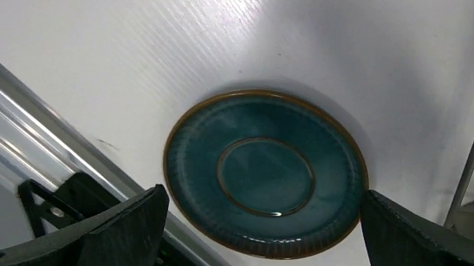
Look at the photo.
**Question:** Compute the depth of the teal plate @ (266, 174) in camera coordinates.
**Answer:** 9.2 in

**Question:** Determine whether the gripper is lined up with the teal plate to a tolerance of 1 in. True or false?
**Answer:** false

